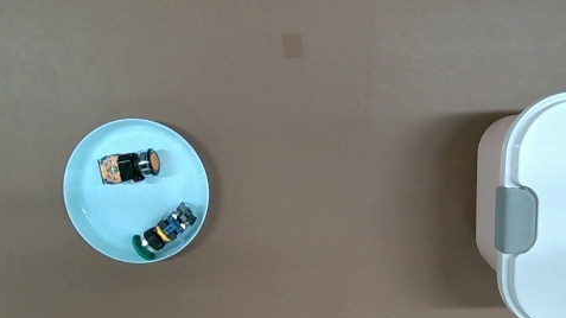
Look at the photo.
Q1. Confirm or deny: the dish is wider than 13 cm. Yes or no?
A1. yes

